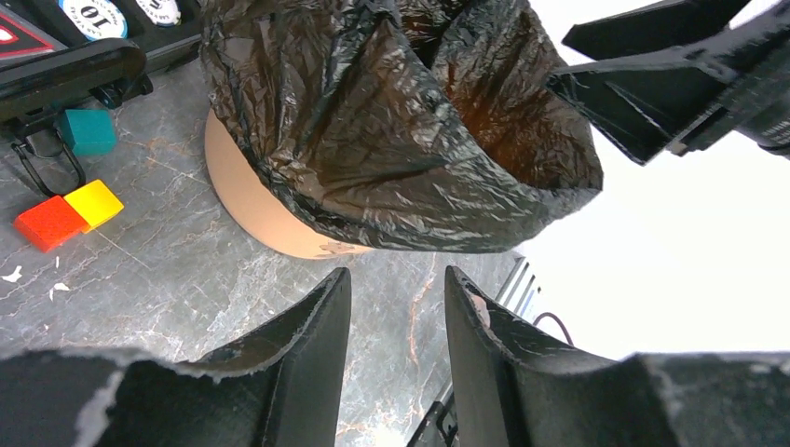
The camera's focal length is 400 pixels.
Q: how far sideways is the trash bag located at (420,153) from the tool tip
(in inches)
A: 0.5 in right.
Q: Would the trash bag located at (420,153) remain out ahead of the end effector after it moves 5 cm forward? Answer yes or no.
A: Yes.
